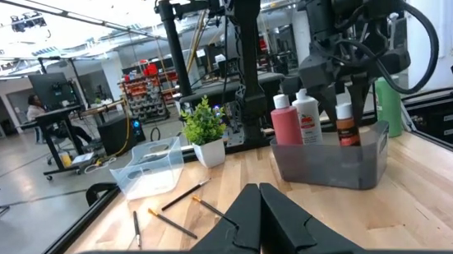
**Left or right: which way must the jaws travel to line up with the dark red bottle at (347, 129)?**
My answer: right.

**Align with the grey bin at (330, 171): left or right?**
The grey bin at (330, 171)? right.

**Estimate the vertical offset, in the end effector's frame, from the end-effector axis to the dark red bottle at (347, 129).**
Go 6.5 cm down.

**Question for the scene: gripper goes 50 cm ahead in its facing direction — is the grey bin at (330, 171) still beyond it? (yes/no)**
no

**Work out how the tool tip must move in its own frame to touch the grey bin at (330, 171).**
The gripper should go 15.4 cm right, 13.8 cm down and 31.7 cm forward.

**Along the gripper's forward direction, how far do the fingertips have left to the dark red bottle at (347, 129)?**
Estimated 32.3 cm.

